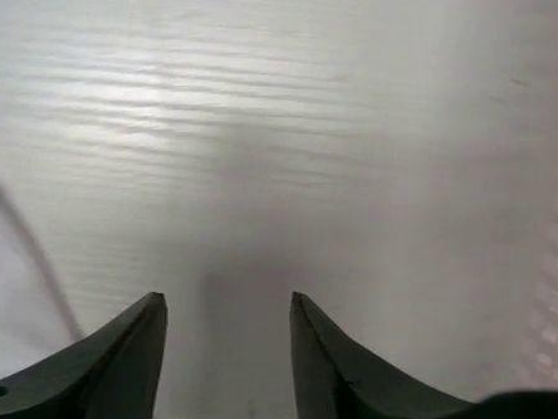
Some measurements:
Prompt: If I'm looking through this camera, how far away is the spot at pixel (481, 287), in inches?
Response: Around 7.6 inches.

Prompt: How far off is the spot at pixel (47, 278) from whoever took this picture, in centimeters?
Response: Around 17.7 centimeters.

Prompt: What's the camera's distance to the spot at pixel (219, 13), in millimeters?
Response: Around 172 millimeters.

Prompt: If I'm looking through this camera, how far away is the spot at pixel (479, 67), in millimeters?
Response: Around 183 millimeters.

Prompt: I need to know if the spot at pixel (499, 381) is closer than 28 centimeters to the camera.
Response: Yes.

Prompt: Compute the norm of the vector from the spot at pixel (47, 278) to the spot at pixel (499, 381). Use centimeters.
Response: Around 18.3 centimeters.

